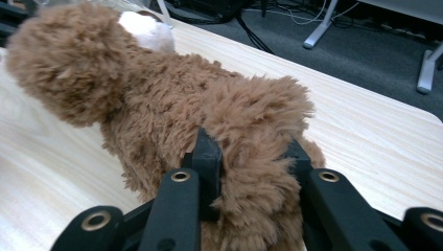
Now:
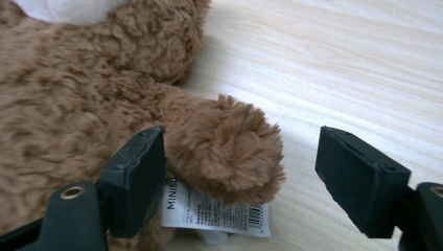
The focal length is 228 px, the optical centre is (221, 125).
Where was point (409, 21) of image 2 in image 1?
[324, 118]
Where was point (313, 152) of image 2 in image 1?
hidden
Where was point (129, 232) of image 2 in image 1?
on the gripper
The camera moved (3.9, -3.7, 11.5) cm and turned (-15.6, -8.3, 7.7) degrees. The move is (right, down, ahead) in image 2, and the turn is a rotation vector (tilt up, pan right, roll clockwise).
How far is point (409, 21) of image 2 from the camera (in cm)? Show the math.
Same point in image 1: (324, 118)
Lens distortion: small
Corrected for the turn = (324, 118) rotated by (15.6, 8.3, -7.7) degrees = (368, 32)
Parallax in x = 368 - 409 = -41 px
Pixels from centre = 368 - 221 = 147 px
Depth = (focal length * move right - pixels from centre * move ahead) / parallax = (228 * 3.9 - 147 * 11.5) / (-41) = (889.2 - 1690.5) / (-41) = -801.3 / (-41) = 19.5 cm
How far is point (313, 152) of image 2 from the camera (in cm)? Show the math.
Same point in image 1: hidden, so can't triangulate
Estimated depth ≈ 16.8 cm
